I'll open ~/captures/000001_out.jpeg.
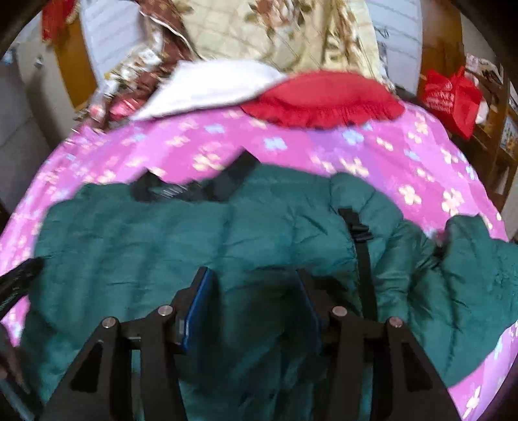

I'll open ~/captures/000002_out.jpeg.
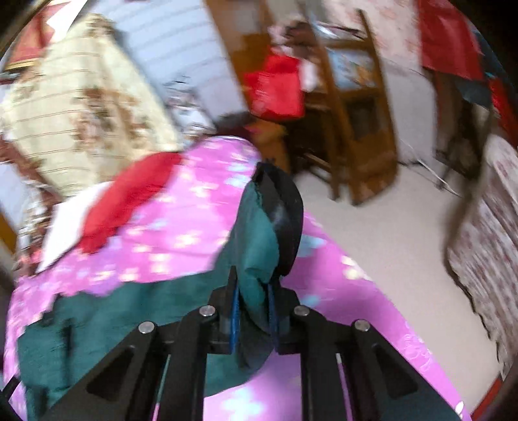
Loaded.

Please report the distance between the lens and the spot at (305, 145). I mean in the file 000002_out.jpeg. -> Approx. 102.3 centimeters.
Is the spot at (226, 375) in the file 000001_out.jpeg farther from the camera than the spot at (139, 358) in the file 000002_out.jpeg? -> Yes.
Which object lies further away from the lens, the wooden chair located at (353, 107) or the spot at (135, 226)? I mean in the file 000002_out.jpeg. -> The wooden chair located at (353, 107).
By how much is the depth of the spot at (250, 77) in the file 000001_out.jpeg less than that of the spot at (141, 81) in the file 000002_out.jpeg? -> 13.0 centimeters.
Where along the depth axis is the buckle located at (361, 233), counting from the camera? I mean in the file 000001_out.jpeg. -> Approx. 13.3 centimeters.
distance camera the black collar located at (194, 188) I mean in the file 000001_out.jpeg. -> Approx. 20.7 centimeters.
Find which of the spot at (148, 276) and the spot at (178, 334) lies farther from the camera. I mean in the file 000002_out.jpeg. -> The spot at (148, 276).
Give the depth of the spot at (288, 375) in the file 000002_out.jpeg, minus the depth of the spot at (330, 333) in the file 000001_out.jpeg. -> 6.5 centimeters.
